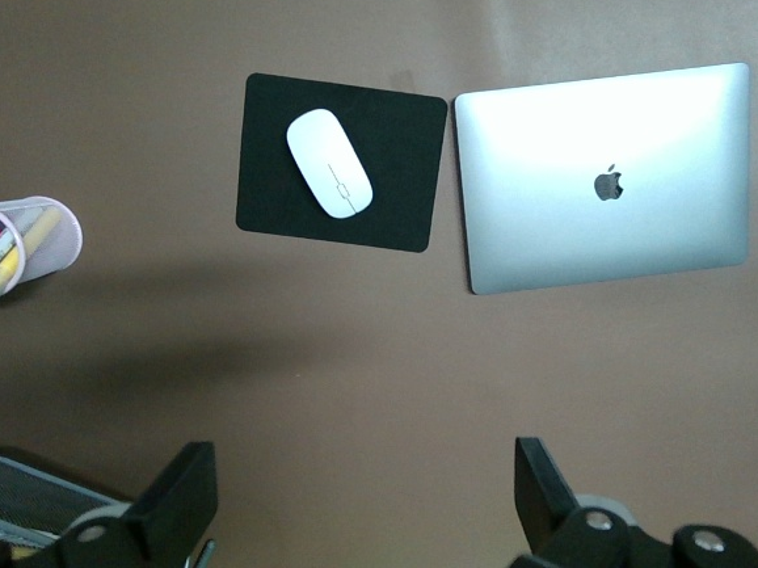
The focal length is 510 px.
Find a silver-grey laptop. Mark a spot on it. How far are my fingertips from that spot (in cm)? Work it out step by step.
Where the fingertips would meet: pixel (368, 451), depth ≈ 16.4 cm
Silver-grey laptop: pixel (598, 180), depth ≈ 53.0 cm
Ahead = object depth − fingertip depth = 53.0 − 16.4 = 36.6 cm
Right of the fingertips ≈ 21.8 cm
Down from the fingertips ≈ -14.4 cm
Distance = √(ahead² + right² + down²) = √(36.6² + 21.8² + (-14.4)²) = 45.0 cm
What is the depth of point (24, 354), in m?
0.561
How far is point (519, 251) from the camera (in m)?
0.543
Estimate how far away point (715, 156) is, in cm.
52.8
